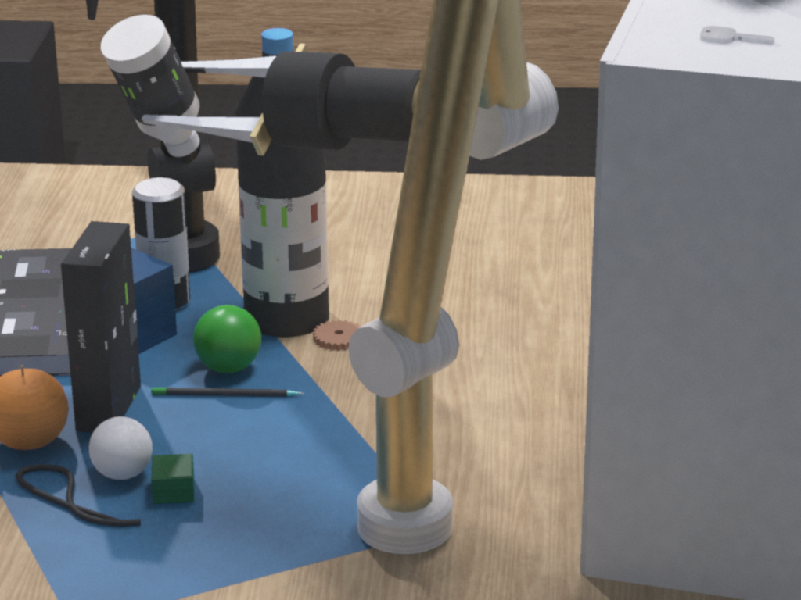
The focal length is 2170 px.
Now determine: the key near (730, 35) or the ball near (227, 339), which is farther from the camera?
The ball
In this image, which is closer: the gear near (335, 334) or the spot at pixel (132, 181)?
The gear near (335, 334)
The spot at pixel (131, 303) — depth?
Roughly 206 cm
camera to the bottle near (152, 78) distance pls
Roughly 187 cm
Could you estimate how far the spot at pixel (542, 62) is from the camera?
Roughly 465 cm
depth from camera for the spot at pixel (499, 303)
Roughly 227 cm
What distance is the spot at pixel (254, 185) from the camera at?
Roughly 213 cm
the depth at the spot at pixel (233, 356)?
Roughly 211 cm
